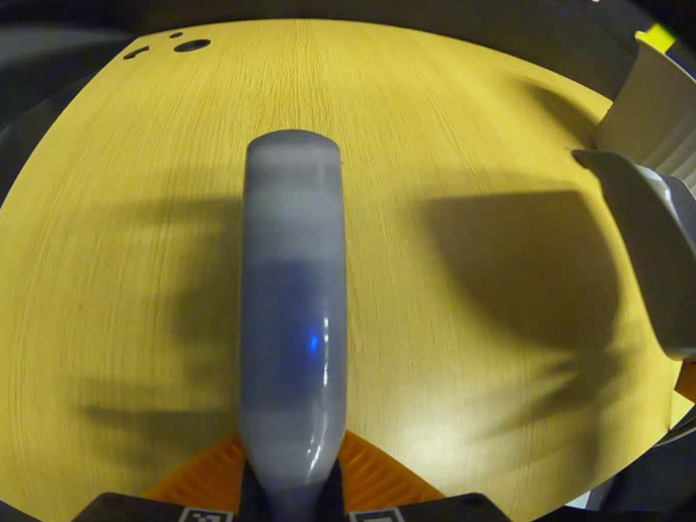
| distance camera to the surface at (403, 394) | 16.0cm |
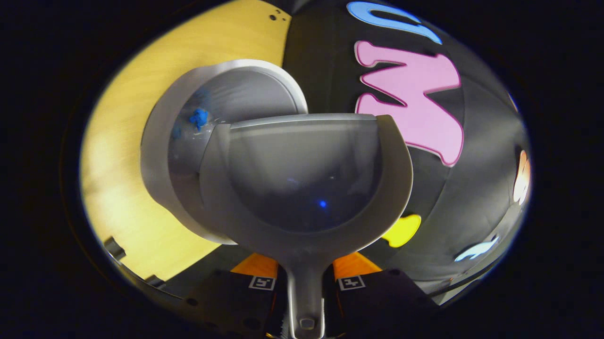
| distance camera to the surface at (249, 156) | 15.9cm |
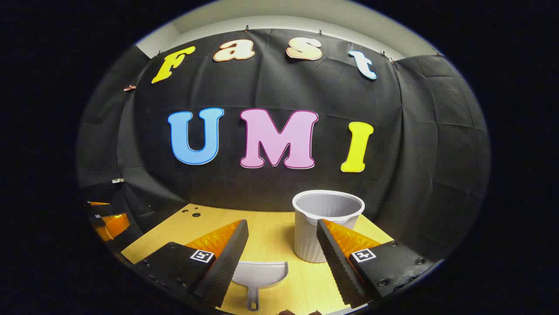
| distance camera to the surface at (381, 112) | 64.2cm |
